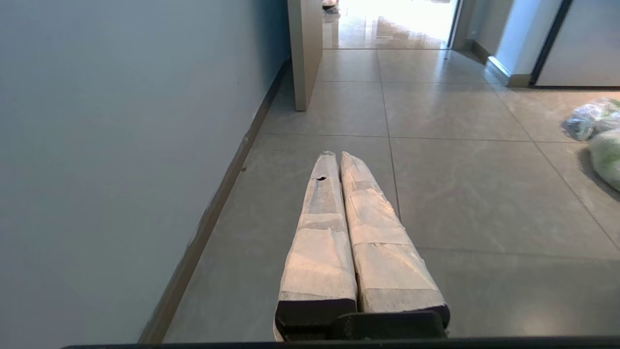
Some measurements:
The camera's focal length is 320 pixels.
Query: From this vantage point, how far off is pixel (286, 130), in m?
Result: 1.478m.
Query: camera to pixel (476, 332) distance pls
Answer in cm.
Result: 71.4cm.
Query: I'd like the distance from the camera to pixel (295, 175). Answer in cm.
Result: 121.7cm.
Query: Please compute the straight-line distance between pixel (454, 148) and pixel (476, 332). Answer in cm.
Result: 81.2cm.
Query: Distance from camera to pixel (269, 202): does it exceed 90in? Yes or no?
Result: No.
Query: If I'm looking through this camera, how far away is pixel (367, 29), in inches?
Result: 108.7in.
